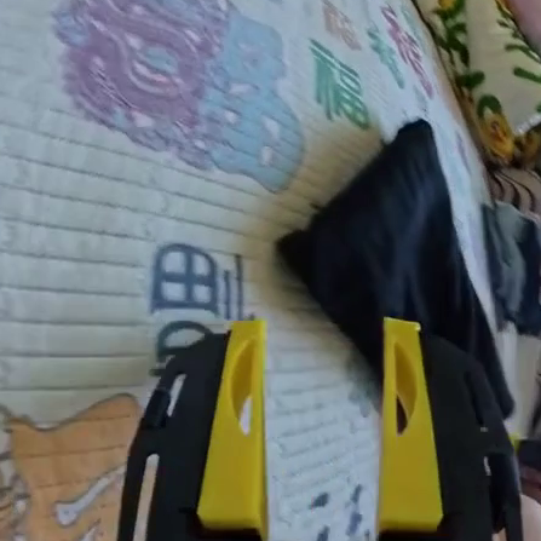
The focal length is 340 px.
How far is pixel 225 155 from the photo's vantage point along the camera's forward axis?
19.4cm

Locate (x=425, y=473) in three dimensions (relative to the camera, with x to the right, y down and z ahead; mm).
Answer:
(32, 44, 59)

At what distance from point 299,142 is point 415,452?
222mm

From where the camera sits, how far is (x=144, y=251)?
15.3cm

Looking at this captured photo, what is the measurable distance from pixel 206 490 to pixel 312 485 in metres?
0.148

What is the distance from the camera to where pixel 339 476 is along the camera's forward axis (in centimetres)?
19.5

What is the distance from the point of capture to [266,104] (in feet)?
0.741

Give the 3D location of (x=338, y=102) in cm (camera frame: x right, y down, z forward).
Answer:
(5.7, -15.6, 29.2)

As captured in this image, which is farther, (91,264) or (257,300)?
(257,300)

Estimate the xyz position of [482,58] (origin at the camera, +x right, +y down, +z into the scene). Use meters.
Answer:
(0.580, -0.647, 0.769)

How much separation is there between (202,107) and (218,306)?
0.116 metres

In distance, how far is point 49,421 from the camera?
0.359 ft

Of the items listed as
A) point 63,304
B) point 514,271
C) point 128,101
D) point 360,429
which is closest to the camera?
point 63,304

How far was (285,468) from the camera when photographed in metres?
0.170

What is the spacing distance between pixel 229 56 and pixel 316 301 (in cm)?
17.8

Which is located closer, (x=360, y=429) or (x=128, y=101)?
(x=128, y=101)

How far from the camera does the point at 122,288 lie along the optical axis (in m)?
0.143

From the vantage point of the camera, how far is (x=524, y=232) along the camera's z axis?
67.0 centimetres

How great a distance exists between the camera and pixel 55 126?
0.132 meters

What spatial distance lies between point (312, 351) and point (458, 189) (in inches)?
18.59

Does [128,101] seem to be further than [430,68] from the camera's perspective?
No

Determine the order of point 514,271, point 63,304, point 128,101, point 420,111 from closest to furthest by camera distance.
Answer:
point 63,304
point 128,101
point 420,111
point 514,271

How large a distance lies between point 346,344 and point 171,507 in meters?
0.183
